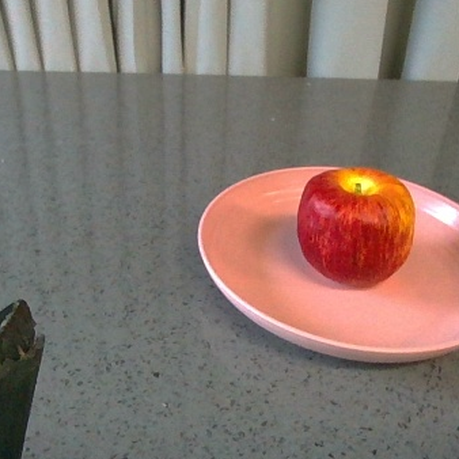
1. Does the right half of the photo contain more or less of the apple than the left half?
more
2. Measured horizontally, which side edge of the photo is a shorter distance from the apple: right or left?
right
